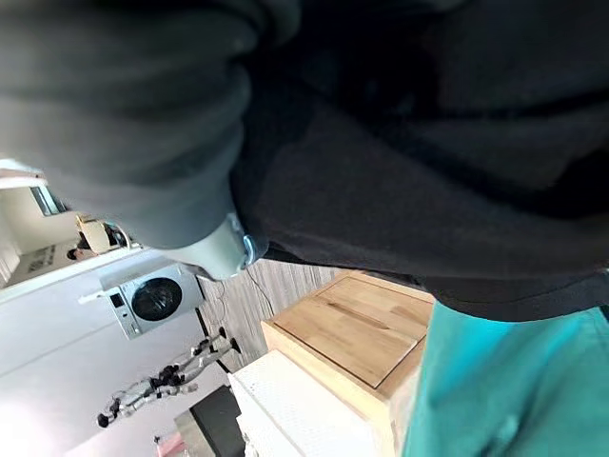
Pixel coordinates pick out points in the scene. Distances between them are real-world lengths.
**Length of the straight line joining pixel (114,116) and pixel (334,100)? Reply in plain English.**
~5.1 cm

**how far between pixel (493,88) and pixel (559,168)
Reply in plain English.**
Around 2.9 cm, point to point.

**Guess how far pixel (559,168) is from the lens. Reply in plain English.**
Roughly 7.6 cm.

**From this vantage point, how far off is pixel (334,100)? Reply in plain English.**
7.5 cm.

